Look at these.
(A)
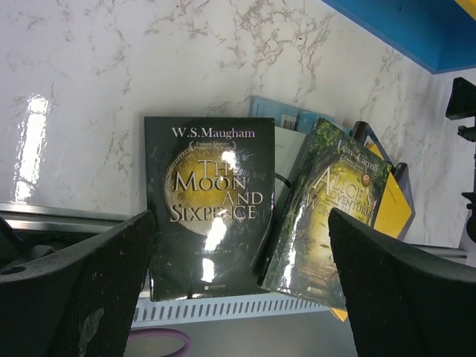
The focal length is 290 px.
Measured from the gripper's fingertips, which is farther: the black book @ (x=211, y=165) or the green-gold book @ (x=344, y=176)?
The green-gold book
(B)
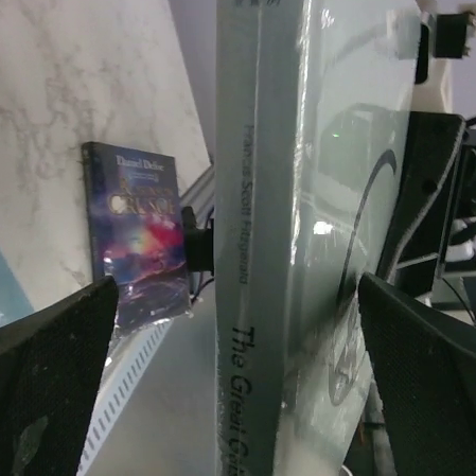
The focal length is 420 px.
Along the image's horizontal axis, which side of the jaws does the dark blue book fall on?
Left
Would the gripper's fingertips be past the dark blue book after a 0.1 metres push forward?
No
